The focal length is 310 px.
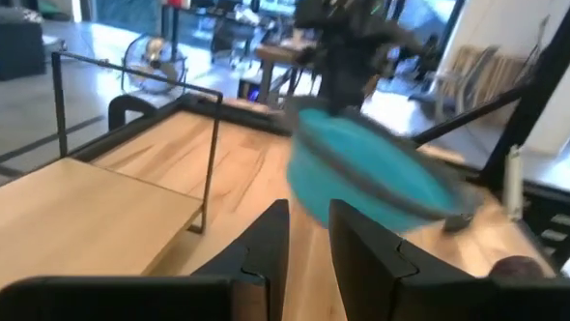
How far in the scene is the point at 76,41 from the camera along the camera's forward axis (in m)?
3.768

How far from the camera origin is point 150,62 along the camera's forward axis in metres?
3.062

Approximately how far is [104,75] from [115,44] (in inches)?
27.87

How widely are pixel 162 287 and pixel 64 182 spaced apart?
402 millimetres

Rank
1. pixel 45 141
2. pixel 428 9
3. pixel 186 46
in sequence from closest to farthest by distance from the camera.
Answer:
pixel 45 141 < pixel 428 9 < pixel 186 46

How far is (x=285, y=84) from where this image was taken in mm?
2852

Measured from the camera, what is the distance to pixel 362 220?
0.087 metres

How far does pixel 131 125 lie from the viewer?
0.596 meters

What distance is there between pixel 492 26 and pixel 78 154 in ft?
14.128

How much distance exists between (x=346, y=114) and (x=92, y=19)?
5.053m

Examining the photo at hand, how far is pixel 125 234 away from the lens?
0.306m

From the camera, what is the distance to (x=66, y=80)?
306.3 centimetres

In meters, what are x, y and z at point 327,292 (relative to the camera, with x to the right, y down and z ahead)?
(0.047, 0.147, 0.350)

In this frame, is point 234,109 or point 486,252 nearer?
point 486,252

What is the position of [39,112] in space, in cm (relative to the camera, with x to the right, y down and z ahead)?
(-188.2, -36.6, 236.9)

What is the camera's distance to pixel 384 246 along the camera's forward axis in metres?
0.071

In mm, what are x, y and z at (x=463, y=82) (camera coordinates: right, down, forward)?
(1700, -742, 2958)

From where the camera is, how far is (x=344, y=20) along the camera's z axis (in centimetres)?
35.1

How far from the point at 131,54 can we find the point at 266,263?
11.528 feet

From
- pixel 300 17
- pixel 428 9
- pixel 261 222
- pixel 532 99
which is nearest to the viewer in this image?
pixel 261 222

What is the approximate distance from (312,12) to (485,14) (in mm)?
4093

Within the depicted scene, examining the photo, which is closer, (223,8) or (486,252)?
(486,252)

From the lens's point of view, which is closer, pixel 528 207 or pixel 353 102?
pixel 353 102
